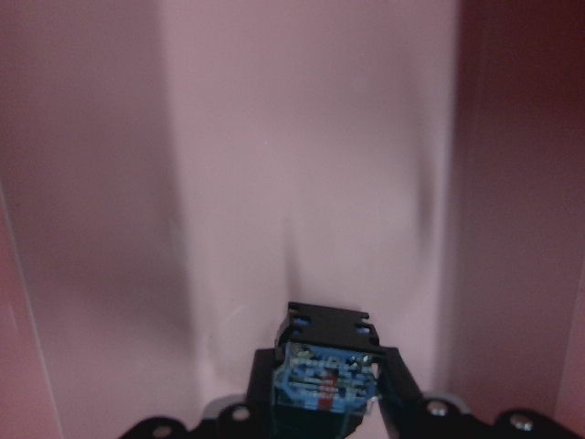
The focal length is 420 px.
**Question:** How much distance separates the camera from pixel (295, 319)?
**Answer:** Maybe 155 mm.

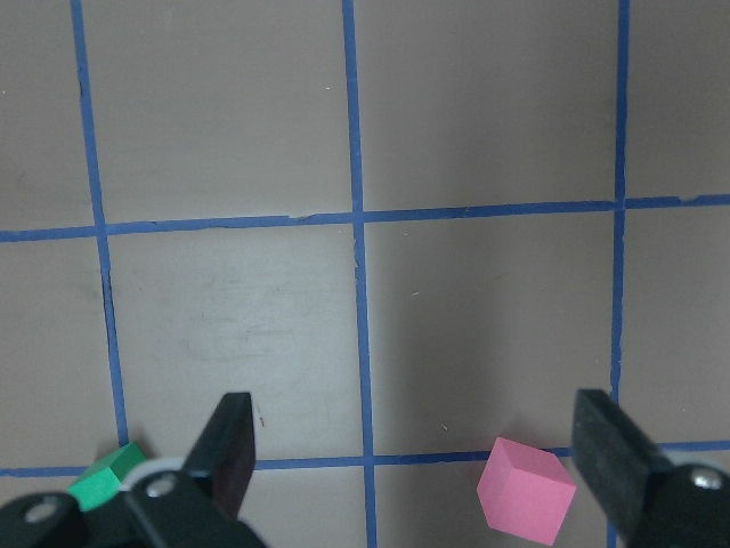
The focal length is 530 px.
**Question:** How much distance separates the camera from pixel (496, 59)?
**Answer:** Maybe 467 mm.

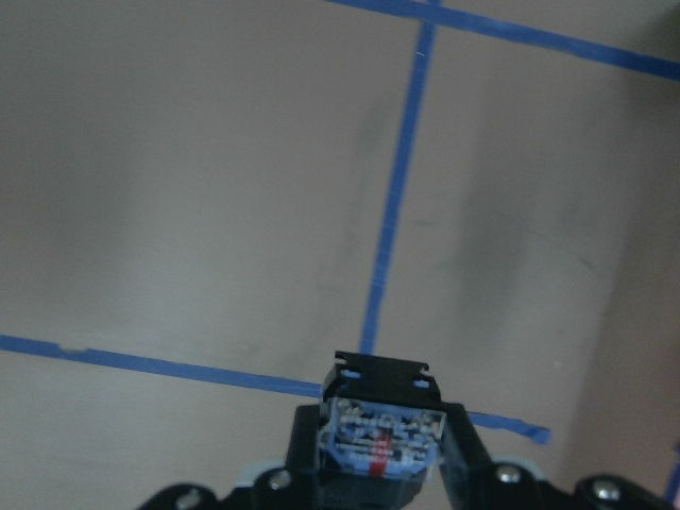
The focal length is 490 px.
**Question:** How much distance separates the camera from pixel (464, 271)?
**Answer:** Maybe 312 mm.

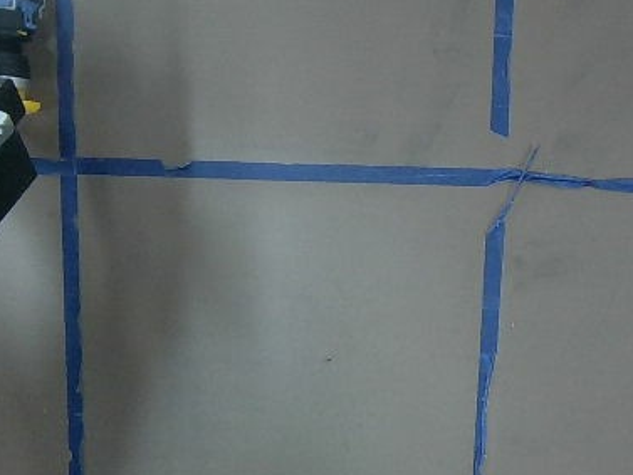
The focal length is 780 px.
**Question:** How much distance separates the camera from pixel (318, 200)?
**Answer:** Maybe 438 mm.

